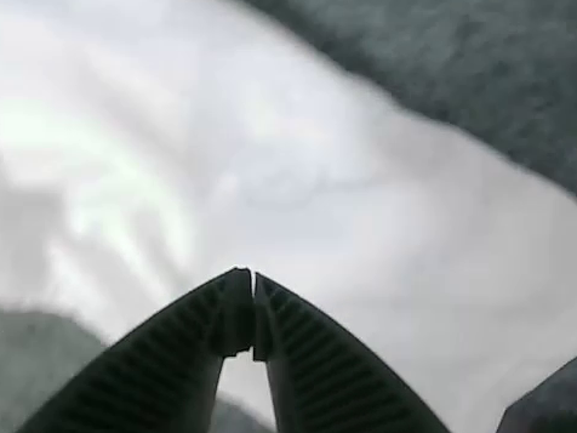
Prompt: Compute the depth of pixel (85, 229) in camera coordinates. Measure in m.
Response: roughly 0.201 meters

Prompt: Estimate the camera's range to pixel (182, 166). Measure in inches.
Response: roughly 7.5 inches

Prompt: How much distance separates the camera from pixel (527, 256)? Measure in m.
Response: roughly 0.209 meters

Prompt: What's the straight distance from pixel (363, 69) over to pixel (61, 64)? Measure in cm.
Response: roughly 9.9 centimeters

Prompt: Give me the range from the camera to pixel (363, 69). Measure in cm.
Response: roughly 18.2 centimeters

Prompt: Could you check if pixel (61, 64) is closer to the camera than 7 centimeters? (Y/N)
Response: N

